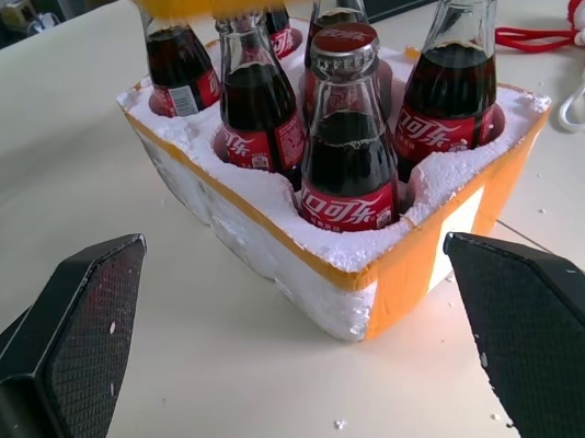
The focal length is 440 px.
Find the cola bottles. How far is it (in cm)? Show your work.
Position in the image: (346, 149)
Endpoints: (344, 231), (361, 20)
Span in the image = √((361 - 344)² + (231 - 20)²) = 212 px
True span ≈ 9.7 cm
Depth = focal length · true span / span in the image = 440 · 9.7 / 212 = 20.1 cm
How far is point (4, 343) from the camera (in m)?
0.061
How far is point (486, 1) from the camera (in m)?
0.195
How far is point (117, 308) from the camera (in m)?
0.082
